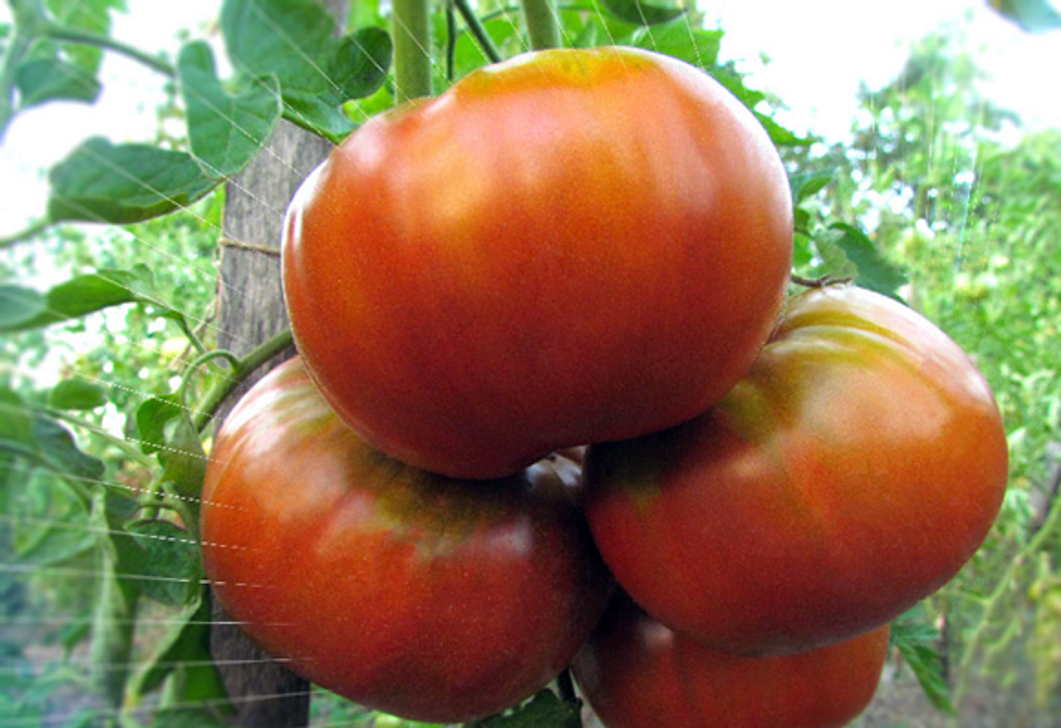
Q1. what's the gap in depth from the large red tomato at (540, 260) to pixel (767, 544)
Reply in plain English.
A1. Just about 3.8 cm.

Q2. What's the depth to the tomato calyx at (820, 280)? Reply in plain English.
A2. 29.7 cm, roughly.

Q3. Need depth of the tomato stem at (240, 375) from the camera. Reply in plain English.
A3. The tomato stem at (240, 375) sits about 30.7 cm away.

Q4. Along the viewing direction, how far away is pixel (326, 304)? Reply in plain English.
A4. Its depth is about 21.7 cm.

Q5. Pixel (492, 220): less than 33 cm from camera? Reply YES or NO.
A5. YES

